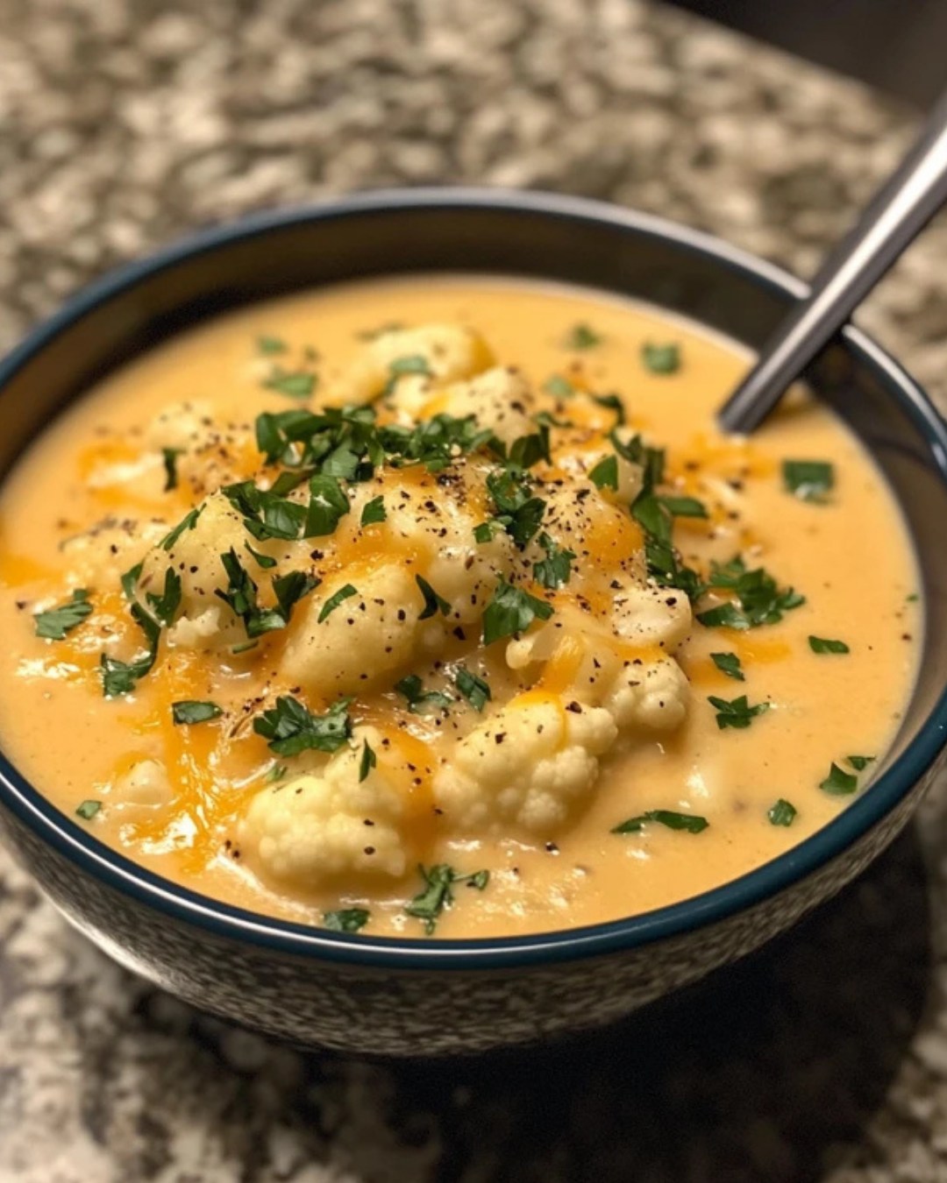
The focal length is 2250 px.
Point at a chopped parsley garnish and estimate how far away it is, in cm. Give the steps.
Position in the image: (748, 597)
Opposite edges: (708, 584), (805, 601)
Size in pixels = √((805 - 708)² + (601 - 584)²) = 98 px
True size ≈ 1.8 cm
Depth = focal length × true size / size in pixels = 2250 × 1.8 / 98 = 41.3 cm
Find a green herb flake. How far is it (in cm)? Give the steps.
Position in the image: (303, 726)
Opposite edges: (253, 727), (351, 726)
Size in pixels = √((351 - 253)² + (727 - 726)²) = 98 px
True size ≈ 1.6 cm
Depth = focal length × true size / size in pixels = 2250 × 1.6 / 98 = 36.7 cm
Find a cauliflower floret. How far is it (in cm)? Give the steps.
Position in the image: (524, 767)
Opposite edges: (444, 810), (612, 719)
Size in pixels = √((612 - 444)² + (810 - 719)²) = 191 px
True size ≈ 3.0 cm
Depth = focal length × true size / size in pixels = 2250 × 3.0 / 191 = 35.3 cm
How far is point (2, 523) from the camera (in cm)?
43.0
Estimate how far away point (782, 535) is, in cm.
42.4
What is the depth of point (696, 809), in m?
0.368
